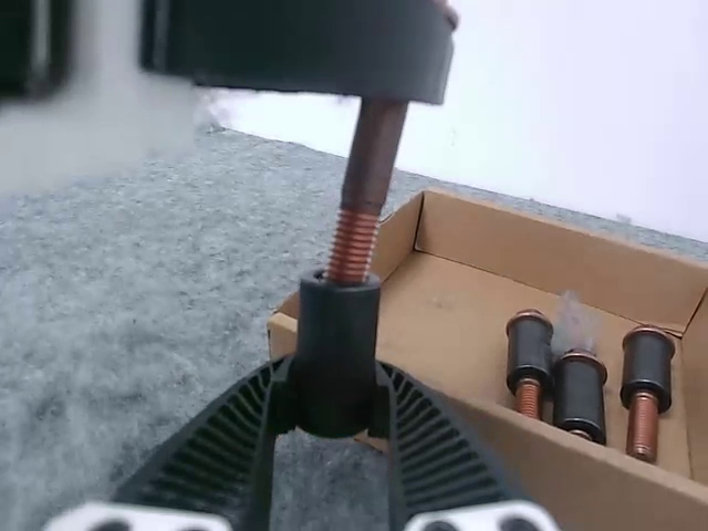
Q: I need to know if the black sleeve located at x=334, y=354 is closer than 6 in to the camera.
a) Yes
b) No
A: a
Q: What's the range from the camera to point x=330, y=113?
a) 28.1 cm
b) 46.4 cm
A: b
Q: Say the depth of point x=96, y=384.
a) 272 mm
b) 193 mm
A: b
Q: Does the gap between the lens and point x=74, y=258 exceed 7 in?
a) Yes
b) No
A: a
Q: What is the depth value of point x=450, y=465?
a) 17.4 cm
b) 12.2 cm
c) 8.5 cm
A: c
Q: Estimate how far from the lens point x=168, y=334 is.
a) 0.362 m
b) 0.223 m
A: b
